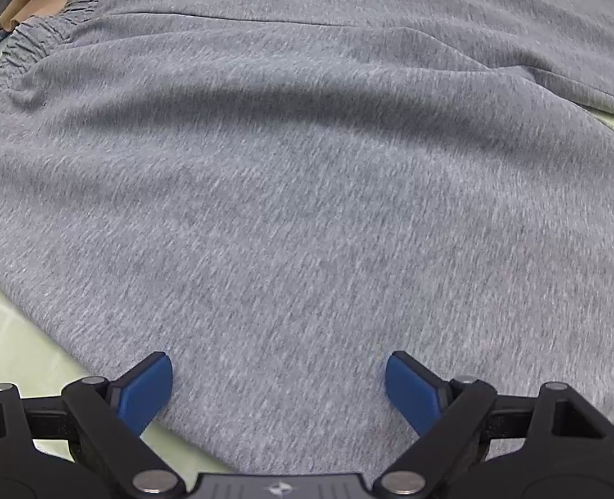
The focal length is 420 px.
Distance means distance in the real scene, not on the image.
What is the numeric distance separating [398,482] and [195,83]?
7.85 inches

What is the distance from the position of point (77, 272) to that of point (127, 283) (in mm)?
29

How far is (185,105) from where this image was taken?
200 millimetres

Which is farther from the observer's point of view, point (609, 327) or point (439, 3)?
point (439, 3)

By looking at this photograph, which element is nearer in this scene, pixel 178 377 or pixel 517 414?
pixel 517 414

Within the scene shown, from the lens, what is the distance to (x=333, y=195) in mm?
188

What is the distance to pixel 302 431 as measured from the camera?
0.145 meters

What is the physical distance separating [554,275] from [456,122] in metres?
0.089

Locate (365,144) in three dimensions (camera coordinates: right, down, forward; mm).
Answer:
(29, -51, 197)

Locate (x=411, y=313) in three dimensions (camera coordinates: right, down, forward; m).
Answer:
(0.043, 0.026, 0.166)

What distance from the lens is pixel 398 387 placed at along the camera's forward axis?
0.129 meters

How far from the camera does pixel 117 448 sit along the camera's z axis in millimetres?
65

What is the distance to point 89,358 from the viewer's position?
15.6cm

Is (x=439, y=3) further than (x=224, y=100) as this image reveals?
Yes

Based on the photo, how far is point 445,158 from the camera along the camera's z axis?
0.640ft

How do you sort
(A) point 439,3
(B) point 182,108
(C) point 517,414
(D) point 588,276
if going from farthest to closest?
(A) point 439,3 > (B) point 182,108 > (D) point 588,276 > (C) point 517,414

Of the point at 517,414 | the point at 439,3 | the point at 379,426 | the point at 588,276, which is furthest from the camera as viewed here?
the point at 439,3

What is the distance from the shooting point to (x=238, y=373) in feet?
0.508

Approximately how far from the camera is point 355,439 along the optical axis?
0.144 m

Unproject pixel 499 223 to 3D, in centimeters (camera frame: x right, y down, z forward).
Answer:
(9.0, -1.3, 18.2)

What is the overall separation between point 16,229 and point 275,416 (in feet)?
0.539

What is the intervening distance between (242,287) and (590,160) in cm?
19.7

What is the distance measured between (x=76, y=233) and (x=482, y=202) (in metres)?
0.196
